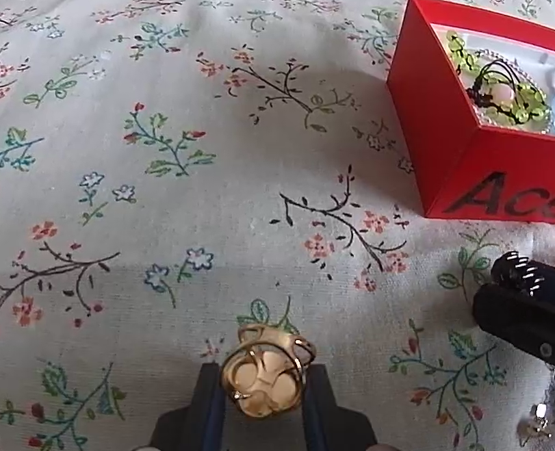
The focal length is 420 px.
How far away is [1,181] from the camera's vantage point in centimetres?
15.3

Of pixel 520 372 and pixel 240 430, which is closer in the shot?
pixel 240 430

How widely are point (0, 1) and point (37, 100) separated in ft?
0.67

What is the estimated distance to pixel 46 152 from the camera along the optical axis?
165 millimetres

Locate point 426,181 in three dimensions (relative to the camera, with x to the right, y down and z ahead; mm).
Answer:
(63, -20, 170)

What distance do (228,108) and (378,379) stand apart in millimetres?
132

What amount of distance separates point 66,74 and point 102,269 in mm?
122

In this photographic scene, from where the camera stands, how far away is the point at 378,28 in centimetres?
24.4

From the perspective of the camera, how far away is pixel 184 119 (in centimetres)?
18.2

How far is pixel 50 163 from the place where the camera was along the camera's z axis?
0.530 feet

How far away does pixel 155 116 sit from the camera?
0.18 m

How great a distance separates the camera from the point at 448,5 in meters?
0.17

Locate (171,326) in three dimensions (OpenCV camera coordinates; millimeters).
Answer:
(-34, 32, 129)

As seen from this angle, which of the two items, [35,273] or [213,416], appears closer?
[213,416]

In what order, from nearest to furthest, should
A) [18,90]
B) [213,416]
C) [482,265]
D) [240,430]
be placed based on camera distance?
[213,416], [240,430], [482,265], [18,90]

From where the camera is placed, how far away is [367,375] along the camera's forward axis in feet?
0.42

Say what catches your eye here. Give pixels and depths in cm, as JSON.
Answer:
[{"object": "red box", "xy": [553, 191], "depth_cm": 15.3}, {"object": "cream flower", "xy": [264, 383], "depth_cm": 10.7}]

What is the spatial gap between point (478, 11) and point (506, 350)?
158 millimetres
